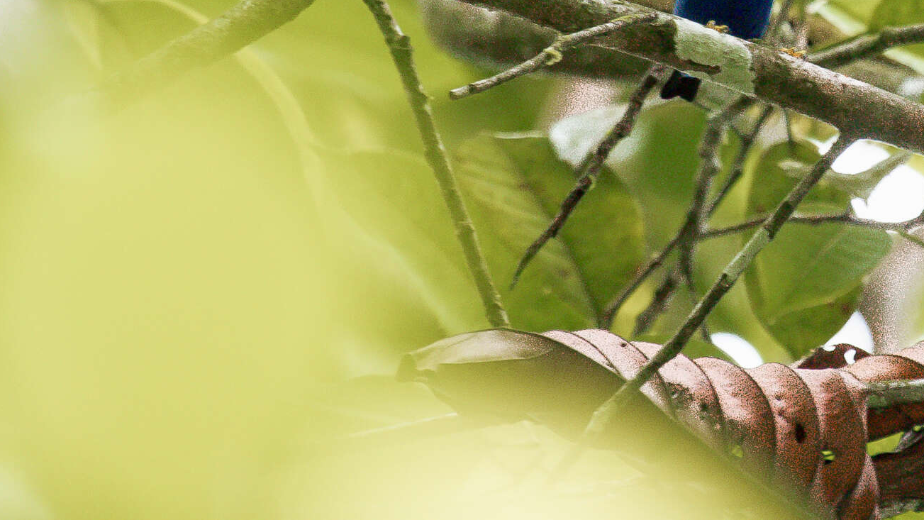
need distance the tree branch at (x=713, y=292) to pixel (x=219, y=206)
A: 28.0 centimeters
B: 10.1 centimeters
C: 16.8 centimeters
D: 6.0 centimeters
A
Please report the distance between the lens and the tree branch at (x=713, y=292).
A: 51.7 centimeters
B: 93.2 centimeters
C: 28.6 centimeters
A
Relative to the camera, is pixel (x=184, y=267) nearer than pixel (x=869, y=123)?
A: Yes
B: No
A
